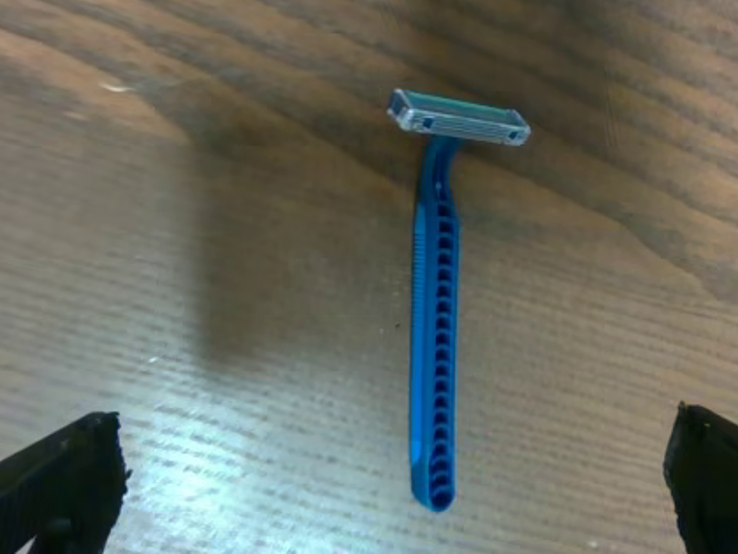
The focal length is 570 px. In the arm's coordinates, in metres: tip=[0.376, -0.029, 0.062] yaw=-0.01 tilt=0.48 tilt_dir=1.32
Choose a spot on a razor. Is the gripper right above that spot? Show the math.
Razor: at (455, 122)
Going straight down, the gripper lands at: (350, 355)
Gap right in the picture: about 0.024 m
Gap up in the picture: about 0.064 m
Picture right, in the arm's axes = (cos(yaw), sin(yaw)) = (cos(-0.01), sin(-0.01)) = (1.000, -0.010)
Picture up, in the arm's axes = (-sin(yaw), cos(yaw)) = (0.010, 1.000)
Move = gap right * picture right + gap up * picture up = 0.024 * (1.000, -0.010) + 0.064 * (0.010, 1.000) = (0.025, 0.064) m
New position = tip + move = (0.376, -0.029) + (0.025, 0.064) = (0.401, 0.035) m
Length of the move = sqrt(0.025^2 + 0.064^2) = 0.069 m
Lined up (within 0.02 m)? 0.069 >= 0.02, so no
